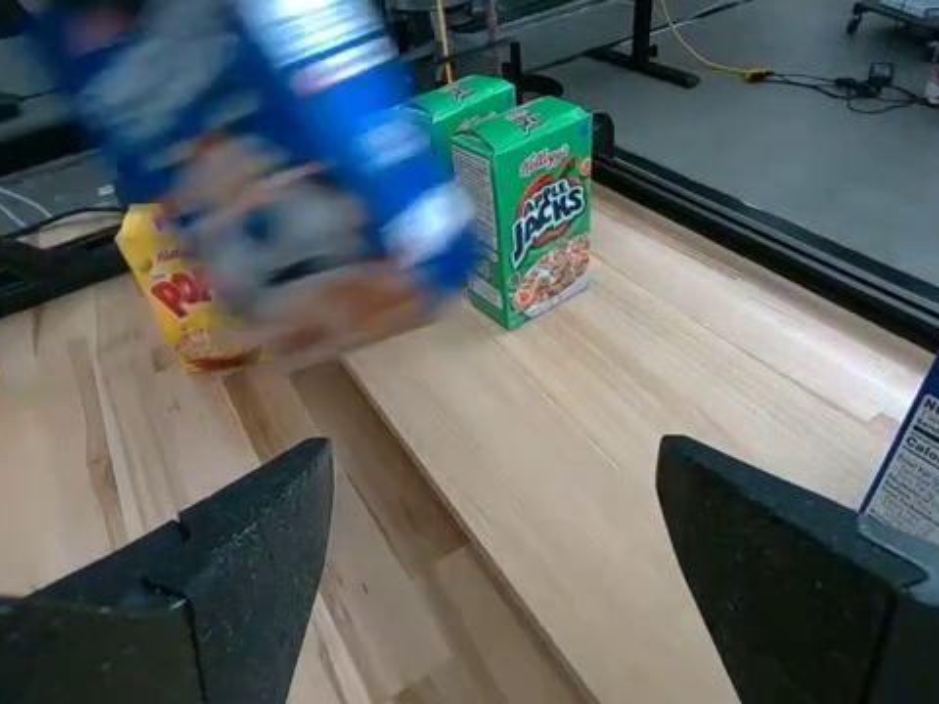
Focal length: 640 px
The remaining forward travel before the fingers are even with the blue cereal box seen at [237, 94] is 0.095 metres.
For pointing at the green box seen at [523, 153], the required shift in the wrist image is up.
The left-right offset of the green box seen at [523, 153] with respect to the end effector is 0.029 metres right.
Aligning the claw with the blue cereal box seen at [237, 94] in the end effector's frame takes 0.069 metres left and 0.061 metres up.
